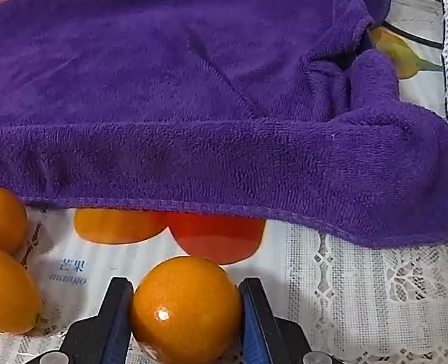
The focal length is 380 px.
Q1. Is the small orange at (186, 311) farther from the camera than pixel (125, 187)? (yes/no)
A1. No.

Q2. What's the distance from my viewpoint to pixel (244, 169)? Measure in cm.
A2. 13.8

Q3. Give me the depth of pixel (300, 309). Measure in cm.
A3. 12.4

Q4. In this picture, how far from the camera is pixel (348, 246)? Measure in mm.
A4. 139

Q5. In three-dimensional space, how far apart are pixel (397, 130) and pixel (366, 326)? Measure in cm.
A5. 6.7

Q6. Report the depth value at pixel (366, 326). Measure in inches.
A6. 4.6

